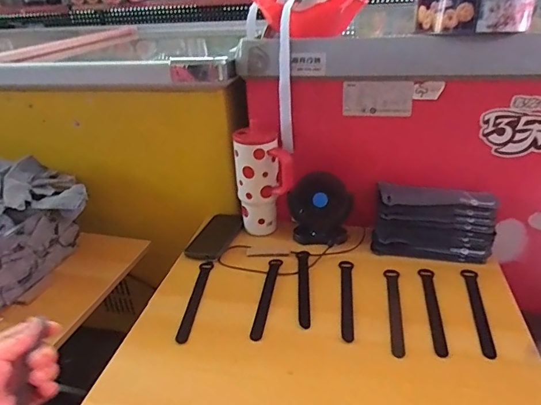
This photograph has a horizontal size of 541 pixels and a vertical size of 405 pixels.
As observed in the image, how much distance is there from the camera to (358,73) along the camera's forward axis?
0.775 meters

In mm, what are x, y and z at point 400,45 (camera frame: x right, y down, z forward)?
(235, -283, 749)

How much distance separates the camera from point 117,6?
2417 mm

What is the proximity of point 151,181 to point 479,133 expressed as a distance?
0.889 metres

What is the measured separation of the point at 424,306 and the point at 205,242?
437 millimetres

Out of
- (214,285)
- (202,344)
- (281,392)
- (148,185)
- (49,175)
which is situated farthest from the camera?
(148,185)

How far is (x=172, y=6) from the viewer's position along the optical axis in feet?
8.162

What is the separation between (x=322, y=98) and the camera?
81.0 cm

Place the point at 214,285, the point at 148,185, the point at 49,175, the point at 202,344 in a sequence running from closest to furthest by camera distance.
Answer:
the point at 202,344, the point at 214,285, the point at 49,175, the point at 148,185

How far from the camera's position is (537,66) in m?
0.708

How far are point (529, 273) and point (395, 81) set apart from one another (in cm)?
50.6

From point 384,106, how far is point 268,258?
0.362 metres

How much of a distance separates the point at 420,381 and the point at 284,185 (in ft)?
1.368

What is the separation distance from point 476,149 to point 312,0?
0.411 metres

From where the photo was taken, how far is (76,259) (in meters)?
0.942

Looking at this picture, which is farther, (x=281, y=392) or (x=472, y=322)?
(x=472, y=322)

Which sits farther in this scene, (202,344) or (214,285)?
(214,285)

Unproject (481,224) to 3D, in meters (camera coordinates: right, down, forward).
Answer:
(0.382, 0.040, 0.752)

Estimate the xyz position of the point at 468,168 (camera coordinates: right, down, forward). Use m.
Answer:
(0.383, -0.066, 0.803)

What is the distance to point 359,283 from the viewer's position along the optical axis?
729mm

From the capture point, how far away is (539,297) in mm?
905

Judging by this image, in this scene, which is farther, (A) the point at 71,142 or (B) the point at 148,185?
(B) the point at 148,185

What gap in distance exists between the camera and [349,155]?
2.818ft
